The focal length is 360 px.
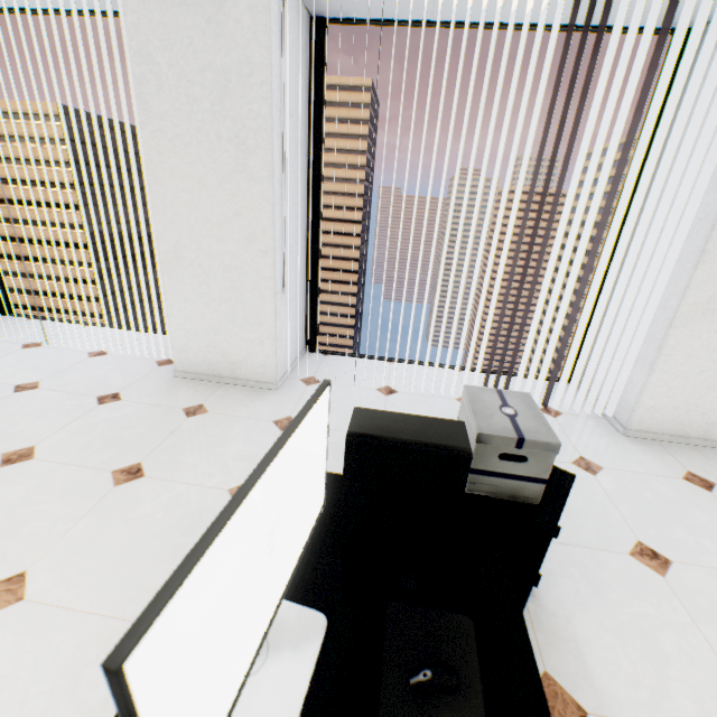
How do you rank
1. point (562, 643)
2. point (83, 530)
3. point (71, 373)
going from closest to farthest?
point (562, 643) → point (83, 530) → point (71, 373)

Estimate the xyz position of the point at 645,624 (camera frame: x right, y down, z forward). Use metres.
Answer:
(1.28, 1.18, 1.59)

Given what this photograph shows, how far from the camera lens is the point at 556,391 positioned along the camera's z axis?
3676 mm

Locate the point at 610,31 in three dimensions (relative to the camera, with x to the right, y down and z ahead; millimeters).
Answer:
(1973, -2562, 2812)

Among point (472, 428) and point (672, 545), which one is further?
point (672, 545)

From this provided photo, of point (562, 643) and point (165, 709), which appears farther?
point (562, 643)

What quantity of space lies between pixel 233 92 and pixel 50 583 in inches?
117

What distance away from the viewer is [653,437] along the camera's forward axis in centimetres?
297

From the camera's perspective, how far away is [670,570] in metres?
1.85

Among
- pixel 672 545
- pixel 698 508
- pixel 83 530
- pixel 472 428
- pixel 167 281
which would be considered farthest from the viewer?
pixel 167 281

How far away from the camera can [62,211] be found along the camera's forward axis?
57.9 meters

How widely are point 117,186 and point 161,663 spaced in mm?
82875

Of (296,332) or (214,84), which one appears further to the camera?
(296,332)

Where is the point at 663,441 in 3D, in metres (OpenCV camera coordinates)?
(2.52, 0.69, 2.96)

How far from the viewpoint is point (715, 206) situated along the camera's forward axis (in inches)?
93.3

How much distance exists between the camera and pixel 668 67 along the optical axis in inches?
110

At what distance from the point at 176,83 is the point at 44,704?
3297 millimetres

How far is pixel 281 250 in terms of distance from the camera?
9.75ft

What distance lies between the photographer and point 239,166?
2.60m

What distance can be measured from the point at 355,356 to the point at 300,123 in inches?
90.1

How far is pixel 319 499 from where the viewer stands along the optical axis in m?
0.83

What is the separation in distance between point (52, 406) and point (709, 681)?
412cm

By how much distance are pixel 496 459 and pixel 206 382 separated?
2.79m
